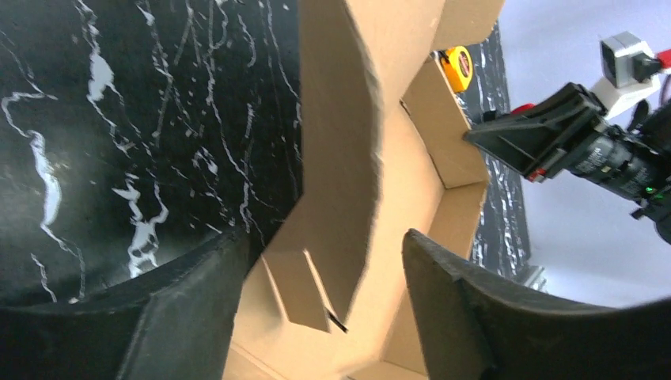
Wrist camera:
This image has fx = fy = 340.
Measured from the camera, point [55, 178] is 18.1 centimetres away.
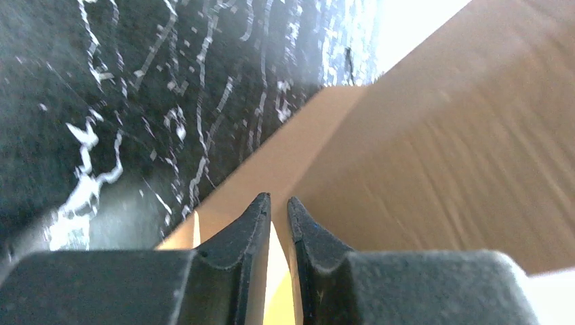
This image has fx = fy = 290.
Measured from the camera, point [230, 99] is 21.8 centimetres away.
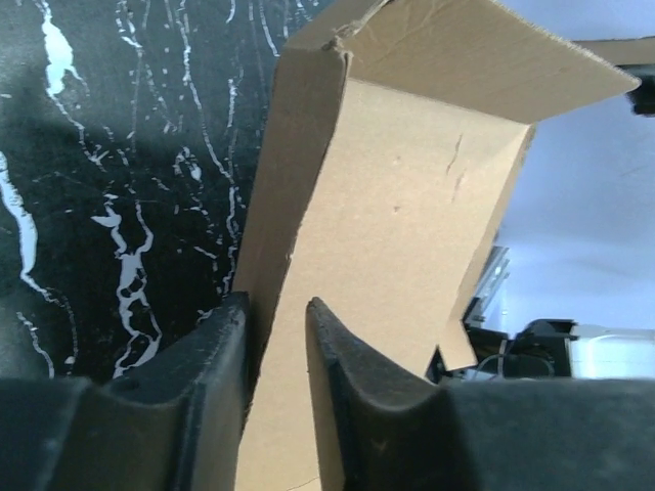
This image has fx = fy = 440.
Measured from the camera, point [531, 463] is 3.1 centimetres away.
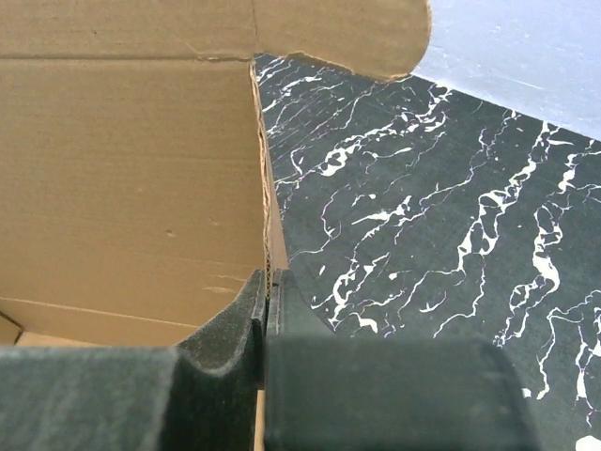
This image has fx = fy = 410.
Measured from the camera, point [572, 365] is 28.2 centimetres away.
